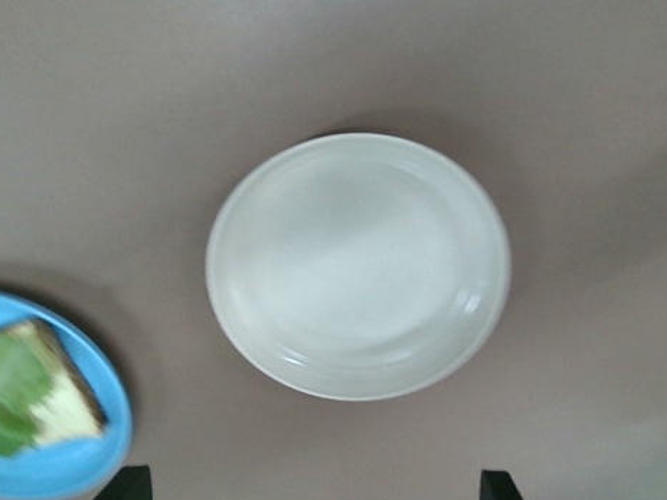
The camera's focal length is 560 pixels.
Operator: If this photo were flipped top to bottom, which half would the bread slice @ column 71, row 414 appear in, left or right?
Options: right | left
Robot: left
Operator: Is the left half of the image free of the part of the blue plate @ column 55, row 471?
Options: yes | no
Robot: no
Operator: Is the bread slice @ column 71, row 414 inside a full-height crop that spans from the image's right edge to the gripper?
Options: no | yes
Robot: no
